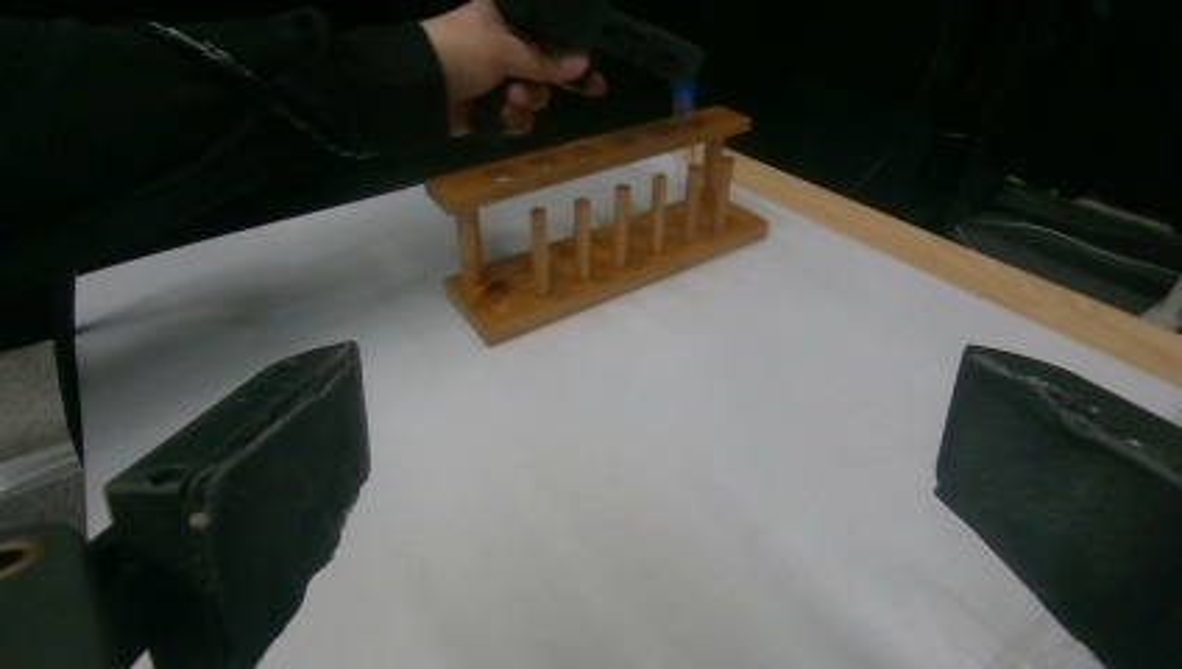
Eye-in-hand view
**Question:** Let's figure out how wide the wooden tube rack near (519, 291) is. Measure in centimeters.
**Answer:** around 10.5 cm

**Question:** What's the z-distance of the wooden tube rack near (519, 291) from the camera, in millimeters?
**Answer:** around 391 mm

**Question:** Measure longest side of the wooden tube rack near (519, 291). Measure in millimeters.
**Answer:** around 197 mm

